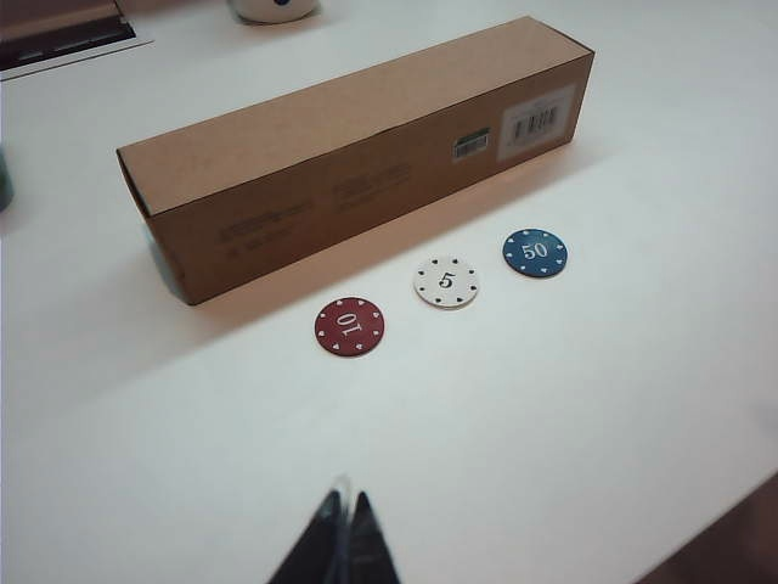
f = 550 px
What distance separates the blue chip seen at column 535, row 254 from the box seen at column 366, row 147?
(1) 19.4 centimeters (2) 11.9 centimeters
(2) 11.9 centimeters
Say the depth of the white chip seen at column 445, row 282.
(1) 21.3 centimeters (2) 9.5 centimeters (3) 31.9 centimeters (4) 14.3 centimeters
(3) 31.9 centimeters
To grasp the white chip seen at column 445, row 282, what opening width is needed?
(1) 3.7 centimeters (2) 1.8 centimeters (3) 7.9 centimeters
(1) 3.7 centimeters
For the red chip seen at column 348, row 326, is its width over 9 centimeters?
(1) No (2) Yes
(1) No
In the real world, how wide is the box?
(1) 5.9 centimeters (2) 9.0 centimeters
(2) 9.0 centimeters
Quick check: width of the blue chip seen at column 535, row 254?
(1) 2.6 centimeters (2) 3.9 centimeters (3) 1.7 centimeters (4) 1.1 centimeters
(2) 3.9 centimeters
